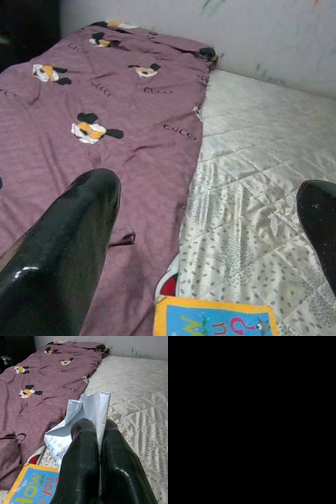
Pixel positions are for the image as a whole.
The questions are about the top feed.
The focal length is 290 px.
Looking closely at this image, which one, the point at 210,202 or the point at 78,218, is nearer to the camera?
the point at 78,218

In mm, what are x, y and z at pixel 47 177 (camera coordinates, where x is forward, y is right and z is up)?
(558, -224, -19)

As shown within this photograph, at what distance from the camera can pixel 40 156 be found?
0.603 metres

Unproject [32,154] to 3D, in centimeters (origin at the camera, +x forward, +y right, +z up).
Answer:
(60.5, -27.5, 2.8)

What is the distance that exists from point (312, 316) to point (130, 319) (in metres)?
0.285

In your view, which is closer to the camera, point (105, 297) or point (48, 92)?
point (105, 297)

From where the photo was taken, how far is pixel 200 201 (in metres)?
0.598

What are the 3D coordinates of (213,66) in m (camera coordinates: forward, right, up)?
(1.276, 0.204, 0.456)

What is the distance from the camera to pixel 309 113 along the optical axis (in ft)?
3.588

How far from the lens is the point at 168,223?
1.614ft

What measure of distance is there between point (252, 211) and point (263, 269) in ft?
0.461

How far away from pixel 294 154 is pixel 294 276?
432mm

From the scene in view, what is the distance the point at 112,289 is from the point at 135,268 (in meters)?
0.044

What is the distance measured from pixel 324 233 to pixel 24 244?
0.079 metres

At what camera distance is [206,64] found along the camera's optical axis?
1.187 metres

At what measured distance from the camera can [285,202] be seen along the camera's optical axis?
25.13 inches

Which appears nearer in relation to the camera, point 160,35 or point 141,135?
point 141,135

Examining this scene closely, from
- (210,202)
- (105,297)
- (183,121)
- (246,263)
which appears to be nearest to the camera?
(105,297)

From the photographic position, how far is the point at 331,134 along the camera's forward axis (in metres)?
0.975

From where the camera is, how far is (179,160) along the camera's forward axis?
0.667 metres

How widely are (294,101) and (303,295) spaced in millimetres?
914

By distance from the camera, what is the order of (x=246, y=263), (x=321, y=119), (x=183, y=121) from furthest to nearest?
(x=321, y=119), (x=183, y=121), (x=246, y=263)

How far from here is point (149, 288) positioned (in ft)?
1.364
